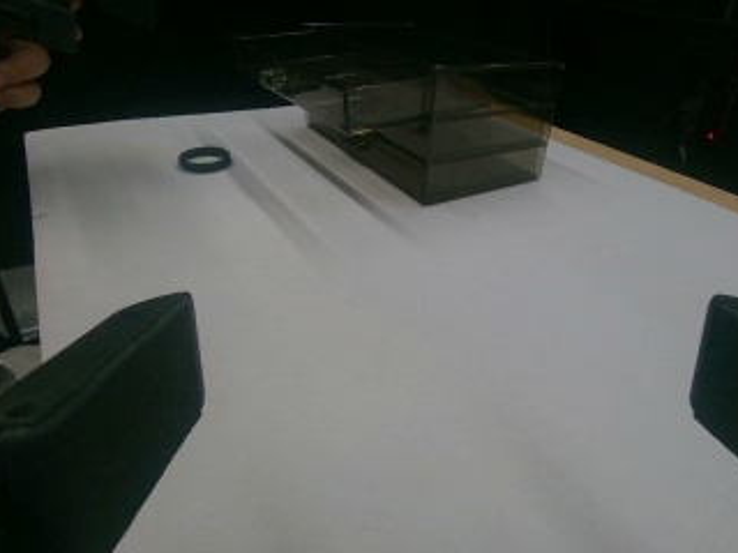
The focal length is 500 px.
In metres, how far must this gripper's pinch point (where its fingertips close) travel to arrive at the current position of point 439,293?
0.191

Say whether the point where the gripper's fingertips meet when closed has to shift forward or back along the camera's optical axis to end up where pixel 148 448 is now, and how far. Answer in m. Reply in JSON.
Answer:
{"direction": "back", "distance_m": 0.035}

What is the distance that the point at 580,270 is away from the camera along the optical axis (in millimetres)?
331

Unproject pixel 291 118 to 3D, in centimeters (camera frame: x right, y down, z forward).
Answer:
(-8.9, -18.4, 58.7)

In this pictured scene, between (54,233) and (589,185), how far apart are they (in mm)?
433

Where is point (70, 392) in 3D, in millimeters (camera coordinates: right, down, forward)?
(-36, 14, 62)

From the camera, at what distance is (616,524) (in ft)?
0.591

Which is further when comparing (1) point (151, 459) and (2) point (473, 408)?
(2) point (473, 408)

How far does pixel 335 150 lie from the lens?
506 mm

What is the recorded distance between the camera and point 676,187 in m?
0.487

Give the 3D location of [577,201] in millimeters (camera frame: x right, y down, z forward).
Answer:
(181, -65, 427)

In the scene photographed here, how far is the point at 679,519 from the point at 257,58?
1.349 ft

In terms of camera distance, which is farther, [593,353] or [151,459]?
[593,353]

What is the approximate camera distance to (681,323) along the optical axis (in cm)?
28.6

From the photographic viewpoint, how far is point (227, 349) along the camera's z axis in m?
0.252

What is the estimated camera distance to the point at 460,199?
1.376ft

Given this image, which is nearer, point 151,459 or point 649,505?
point 151,459

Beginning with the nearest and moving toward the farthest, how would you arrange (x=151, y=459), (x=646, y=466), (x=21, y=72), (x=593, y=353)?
(x=151, y=459) < (x=646, y=466) < (x=593, y=353) < (x=21, y=72)

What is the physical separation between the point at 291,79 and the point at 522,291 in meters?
0.234

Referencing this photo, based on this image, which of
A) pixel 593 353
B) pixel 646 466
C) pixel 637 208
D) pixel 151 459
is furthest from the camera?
pixel 637 208

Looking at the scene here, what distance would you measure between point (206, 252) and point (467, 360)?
0.182 meters

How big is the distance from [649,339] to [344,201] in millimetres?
240

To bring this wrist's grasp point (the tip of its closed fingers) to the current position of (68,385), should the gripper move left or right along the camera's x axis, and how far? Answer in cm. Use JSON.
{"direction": "left", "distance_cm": 5.1}

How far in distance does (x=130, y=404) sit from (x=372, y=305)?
22.0 centimetres

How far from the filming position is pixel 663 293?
0.312 meters

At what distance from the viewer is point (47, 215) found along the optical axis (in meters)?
0.357

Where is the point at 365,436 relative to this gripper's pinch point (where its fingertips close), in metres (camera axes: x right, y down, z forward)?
(-0.015, 0.061, 0.098)
